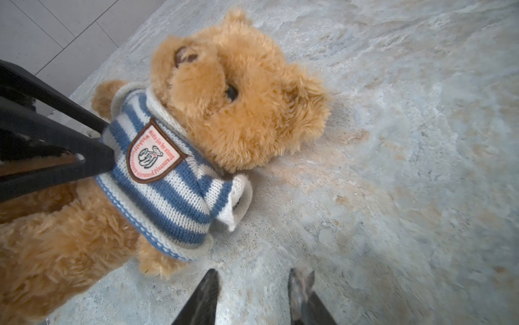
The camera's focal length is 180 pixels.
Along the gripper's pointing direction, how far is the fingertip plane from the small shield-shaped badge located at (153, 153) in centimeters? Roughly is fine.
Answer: 6 cm from the fingertips.
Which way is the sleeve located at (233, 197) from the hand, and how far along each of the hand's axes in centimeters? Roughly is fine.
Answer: 1 cm to the left, 2 cm up and 4 cm forward from the fingertips.
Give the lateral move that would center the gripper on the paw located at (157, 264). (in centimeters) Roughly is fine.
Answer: It's 6 cm to the left.
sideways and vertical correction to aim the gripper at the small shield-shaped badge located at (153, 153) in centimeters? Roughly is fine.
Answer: 6 cm to the left and 4 cm up.
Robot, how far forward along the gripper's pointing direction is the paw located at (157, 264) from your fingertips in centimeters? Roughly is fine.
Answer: It's 2 cm.
